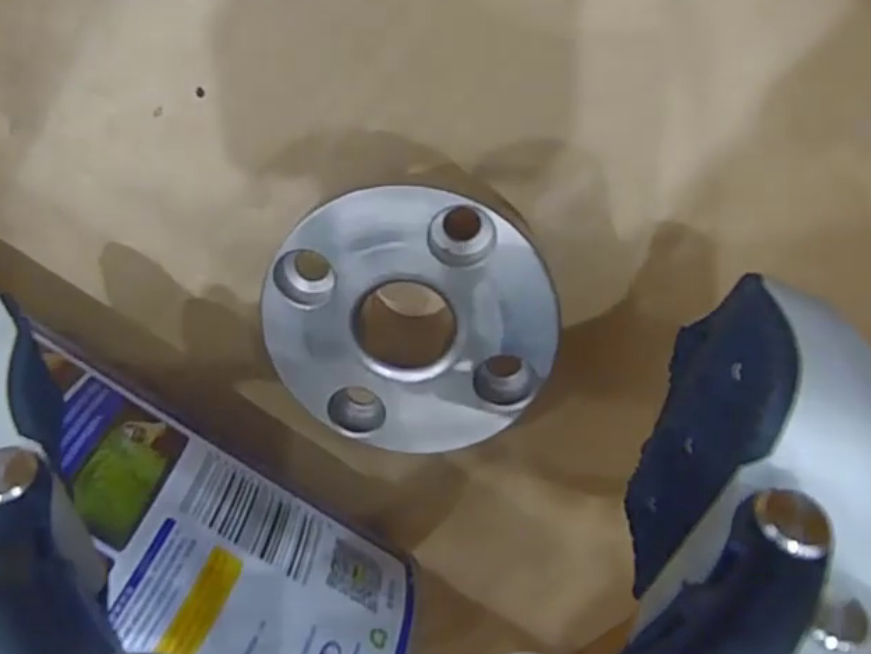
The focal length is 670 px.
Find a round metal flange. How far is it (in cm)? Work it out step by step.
Position in the image: (407, 307)
Endpoints: (271, 269), (551, 368)
Apparent size = sqrt((551 - 271)**2 + (368 - 269)**2) = 297 px
Physical size ~ 5.5 cm
Depth = focal length * physical size / apparent size = 670 * 5.5 / 297 = 12.4 cm
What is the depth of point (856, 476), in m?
0.066
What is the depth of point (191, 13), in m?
0.128
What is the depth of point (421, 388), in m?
0.125
